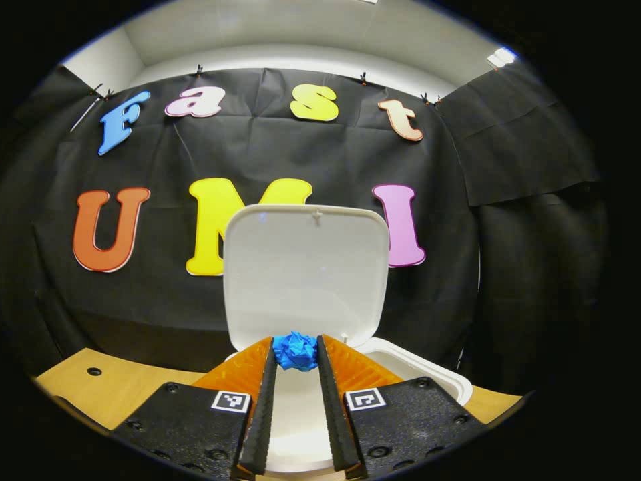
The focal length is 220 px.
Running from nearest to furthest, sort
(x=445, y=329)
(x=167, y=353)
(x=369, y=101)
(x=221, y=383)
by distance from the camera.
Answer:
(x=221, y=383) < (x=167, y=353) < (x=445, y=329) < (x=369, y=101)

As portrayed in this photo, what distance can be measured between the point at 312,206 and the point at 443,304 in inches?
25.25

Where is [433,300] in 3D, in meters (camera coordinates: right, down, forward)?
(0.378, 0.218, 0.609)

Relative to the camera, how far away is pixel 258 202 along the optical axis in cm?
53.6

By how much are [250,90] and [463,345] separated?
1.44m

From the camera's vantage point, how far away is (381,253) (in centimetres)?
23.8

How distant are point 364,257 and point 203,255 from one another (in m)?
0.40

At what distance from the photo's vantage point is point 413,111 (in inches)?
29.71

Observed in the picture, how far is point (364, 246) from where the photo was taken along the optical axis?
0.756 feet

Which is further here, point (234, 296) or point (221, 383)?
point (234, 296)

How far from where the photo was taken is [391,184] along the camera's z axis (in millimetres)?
666

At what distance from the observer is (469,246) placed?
61.8 centimetres

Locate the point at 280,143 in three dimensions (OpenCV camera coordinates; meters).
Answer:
(-0.119, -0.345, 0.598)

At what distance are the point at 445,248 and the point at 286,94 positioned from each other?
33.94 inches

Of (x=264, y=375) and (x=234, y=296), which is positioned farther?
(x=234, y=296)

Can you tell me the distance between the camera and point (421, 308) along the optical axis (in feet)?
2.00

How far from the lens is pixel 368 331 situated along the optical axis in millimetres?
237
